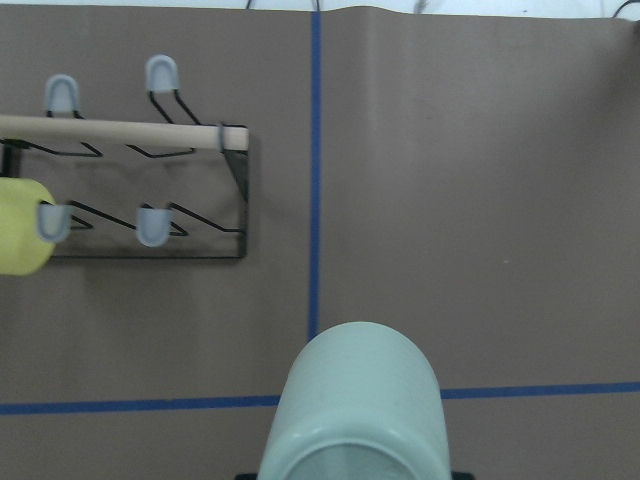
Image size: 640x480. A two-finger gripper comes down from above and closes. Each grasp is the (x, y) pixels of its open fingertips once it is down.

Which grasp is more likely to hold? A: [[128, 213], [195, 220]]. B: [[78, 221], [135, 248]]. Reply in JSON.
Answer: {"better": "A", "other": "finger_hits_object"}

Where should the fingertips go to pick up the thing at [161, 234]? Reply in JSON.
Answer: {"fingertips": [[132, 229], [188, 232]]}

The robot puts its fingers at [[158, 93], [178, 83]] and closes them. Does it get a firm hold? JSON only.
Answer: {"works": false, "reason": "too_narrow"}

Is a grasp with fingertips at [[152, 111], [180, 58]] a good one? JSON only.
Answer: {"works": true}

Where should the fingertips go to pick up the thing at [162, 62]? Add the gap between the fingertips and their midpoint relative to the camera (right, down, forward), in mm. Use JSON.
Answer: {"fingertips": [[142, 95], [191, 76]], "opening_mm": 47, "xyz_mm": [-139, -142, 423]}

